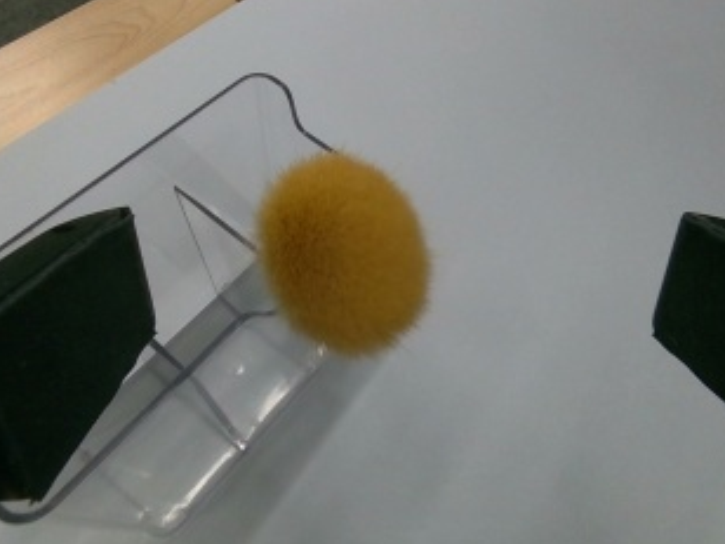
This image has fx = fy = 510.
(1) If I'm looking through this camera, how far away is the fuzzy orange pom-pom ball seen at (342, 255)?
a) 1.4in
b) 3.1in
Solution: b)
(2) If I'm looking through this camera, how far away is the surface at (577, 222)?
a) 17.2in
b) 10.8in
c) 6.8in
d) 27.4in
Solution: b)
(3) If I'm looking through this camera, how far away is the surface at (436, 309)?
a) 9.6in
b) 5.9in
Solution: a)
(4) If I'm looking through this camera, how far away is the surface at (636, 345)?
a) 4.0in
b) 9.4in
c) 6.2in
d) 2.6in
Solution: b)
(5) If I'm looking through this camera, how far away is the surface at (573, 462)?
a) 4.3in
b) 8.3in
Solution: b)
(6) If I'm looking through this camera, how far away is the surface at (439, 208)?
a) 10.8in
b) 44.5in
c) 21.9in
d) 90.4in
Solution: a)
